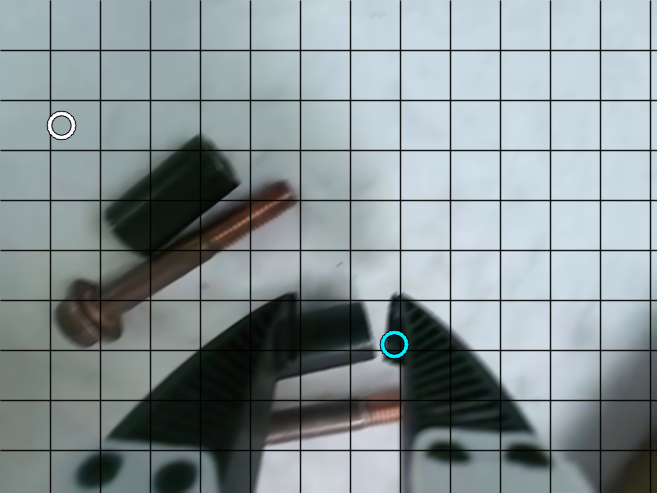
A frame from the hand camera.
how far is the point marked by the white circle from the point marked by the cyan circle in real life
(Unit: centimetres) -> 11.4 cm
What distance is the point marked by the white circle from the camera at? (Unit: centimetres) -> 13.6 cm
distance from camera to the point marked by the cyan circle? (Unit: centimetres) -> 11.8 cm
